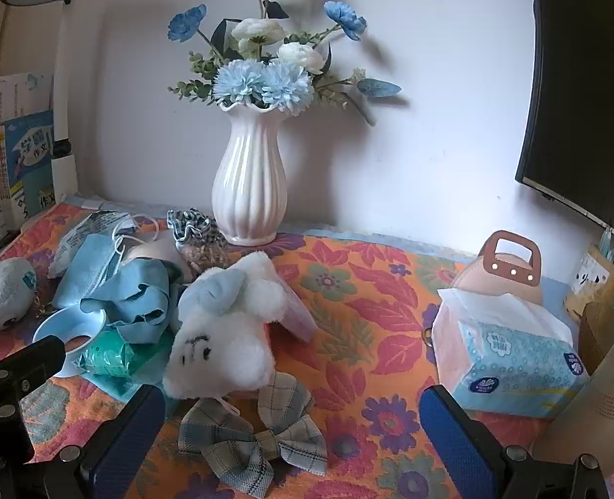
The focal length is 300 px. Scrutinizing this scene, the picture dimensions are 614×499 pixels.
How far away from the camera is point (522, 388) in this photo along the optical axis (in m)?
0.16

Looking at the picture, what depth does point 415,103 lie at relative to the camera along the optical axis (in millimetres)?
411

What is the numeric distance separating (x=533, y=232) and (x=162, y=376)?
2.044ft

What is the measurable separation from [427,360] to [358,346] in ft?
0.20

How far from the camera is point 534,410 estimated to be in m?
0.17

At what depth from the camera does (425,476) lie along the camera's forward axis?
0.14m

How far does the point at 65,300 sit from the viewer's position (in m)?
0.21

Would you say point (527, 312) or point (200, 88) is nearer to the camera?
point (527, 312)

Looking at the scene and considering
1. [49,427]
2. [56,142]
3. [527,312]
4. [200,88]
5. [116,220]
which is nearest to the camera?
[49,427]

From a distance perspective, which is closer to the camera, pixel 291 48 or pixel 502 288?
pixel 502 288

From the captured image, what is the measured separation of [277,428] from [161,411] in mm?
87

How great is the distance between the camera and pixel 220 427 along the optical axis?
0.443 ft

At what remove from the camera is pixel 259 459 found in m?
0.13

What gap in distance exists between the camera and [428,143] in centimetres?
43.6

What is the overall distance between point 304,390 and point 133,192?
0.49 metres

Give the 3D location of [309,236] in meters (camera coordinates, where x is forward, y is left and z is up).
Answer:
(0.419, -0.003, 0.018)

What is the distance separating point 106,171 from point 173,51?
25.5cm

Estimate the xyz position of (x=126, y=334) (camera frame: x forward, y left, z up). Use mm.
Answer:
(159, 112, -50)

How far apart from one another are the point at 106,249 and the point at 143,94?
0.33 metres

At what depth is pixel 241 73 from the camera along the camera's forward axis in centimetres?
28.6

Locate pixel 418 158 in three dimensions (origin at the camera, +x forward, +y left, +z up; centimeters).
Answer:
(44.8, -17.7, 15.0)

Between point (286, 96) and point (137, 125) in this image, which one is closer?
point (286, 96)

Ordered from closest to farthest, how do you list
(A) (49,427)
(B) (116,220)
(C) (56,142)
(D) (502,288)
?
1. (A) (49,427)
2. (D) (502,288)
3. (B) (116,220)
4. (C) (56,142)
